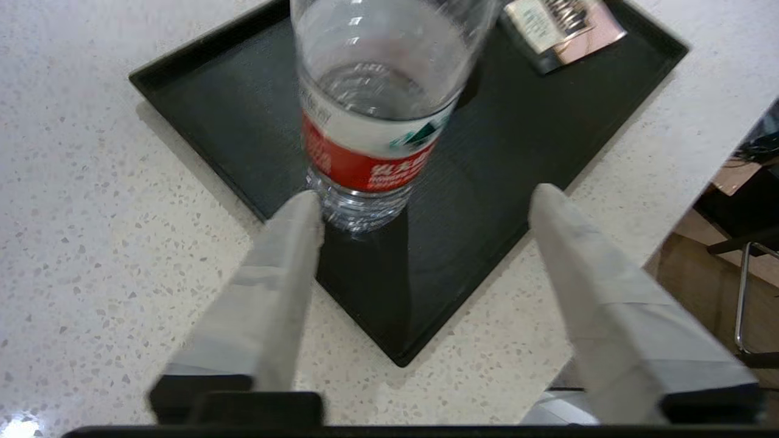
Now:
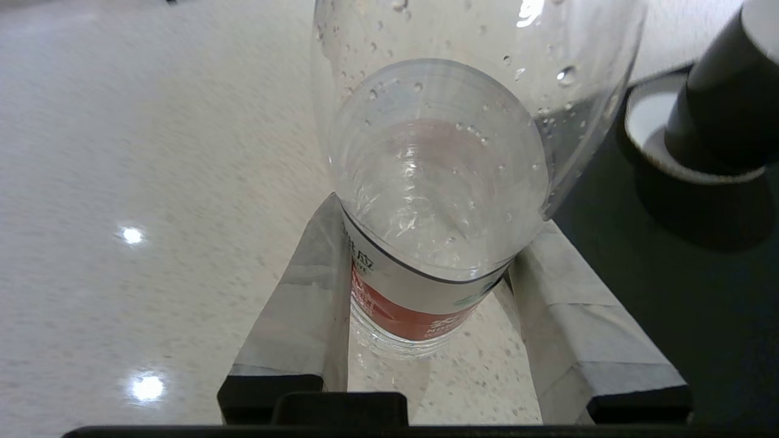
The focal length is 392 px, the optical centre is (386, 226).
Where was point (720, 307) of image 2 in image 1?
[441, 166]
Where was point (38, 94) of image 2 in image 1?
out of view
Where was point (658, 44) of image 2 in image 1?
out of view
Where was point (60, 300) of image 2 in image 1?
out of view
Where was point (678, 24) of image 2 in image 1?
out of view
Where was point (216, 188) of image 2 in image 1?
out of view
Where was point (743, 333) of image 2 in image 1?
[460, 183]
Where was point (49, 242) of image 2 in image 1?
out of view
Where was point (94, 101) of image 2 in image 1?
out of view
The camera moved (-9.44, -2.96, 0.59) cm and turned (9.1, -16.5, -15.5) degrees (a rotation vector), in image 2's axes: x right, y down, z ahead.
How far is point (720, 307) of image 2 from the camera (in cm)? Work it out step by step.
Match in image 1: (441, 166)
Lens distortion: too large to triangulate
Depth by eye ~ 24.0 cm
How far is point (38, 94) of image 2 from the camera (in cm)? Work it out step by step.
Match in image 1: out of view, so can't triangulate
Depth by eye ~ 36.0 cm
